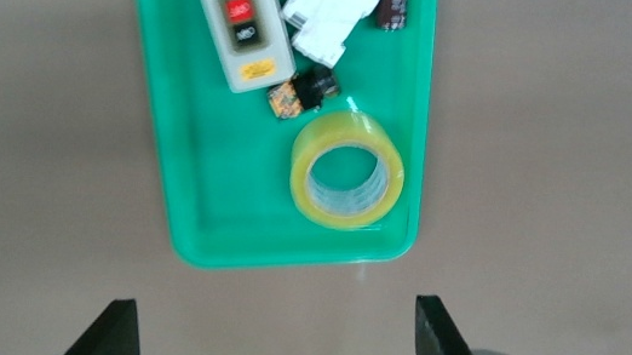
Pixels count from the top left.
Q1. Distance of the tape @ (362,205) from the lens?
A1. 0.482 metres.

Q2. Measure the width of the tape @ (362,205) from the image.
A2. 0.108 metres.

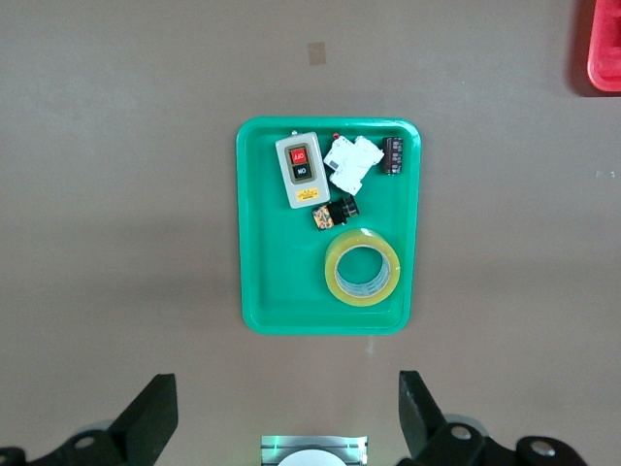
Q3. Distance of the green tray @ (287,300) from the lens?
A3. 0.616 metres.

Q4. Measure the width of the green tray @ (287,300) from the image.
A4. 0.264 metres.

